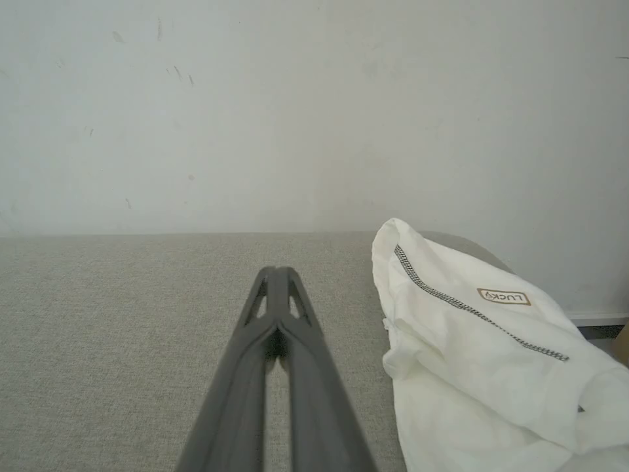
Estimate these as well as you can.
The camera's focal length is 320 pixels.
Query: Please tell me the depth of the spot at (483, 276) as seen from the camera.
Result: That's 33.7 centimeters.
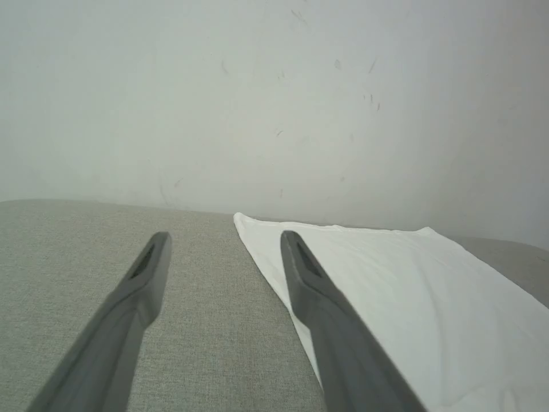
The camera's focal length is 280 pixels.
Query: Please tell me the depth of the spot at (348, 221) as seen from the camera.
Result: That's 67.8 centimeters.
